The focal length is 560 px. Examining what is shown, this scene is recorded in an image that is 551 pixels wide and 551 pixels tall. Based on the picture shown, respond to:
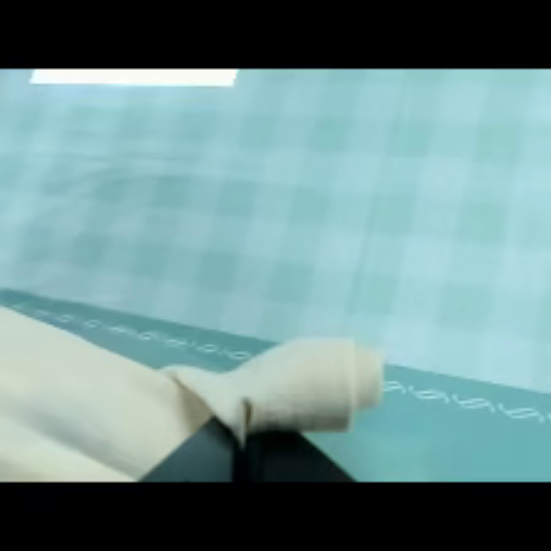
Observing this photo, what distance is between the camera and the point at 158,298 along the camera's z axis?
58.1 centimetres

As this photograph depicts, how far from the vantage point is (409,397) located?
1.559 ft

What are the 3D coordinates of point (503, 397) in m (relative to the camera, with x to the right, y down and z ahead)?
(0.211, 0.072, 0.452)

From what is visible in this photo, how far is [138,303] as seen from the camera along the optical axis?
1.926ft

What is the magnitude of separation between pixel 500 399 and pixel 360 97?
0.318 metres

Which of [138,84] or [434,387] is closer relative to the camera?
[434,387]

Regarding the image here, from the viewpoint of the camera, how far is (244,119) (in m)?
0.596

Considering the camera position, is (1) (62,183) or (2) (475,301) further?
(1) (62,183)

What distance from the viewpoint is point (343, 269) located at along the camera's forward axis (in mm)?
524

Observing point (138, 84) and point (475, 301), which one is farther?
point (138, 84)

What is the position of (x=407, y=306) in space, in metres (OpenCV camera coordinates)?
(0.147, 0.000, 0.495)

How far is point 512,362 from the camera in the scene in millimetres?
454

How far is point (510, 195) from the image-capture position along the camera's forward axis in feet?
1.618

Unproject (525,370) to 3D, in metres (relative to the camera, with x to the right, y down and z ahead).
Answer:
(0.227, 0.051, 0.450)

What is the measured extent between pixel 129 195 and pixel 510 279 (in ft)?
1.285

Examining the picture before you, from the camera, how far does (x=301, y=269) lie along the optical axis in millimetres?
537

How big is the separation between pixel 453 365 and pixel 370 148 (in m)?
0.222

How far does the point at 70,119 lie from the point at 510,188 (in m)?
0.490

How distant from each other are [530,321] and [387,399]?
0.131 m

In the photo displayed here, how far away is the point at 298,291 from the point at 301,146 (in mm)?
152

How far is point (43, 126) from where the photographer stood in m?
0.688
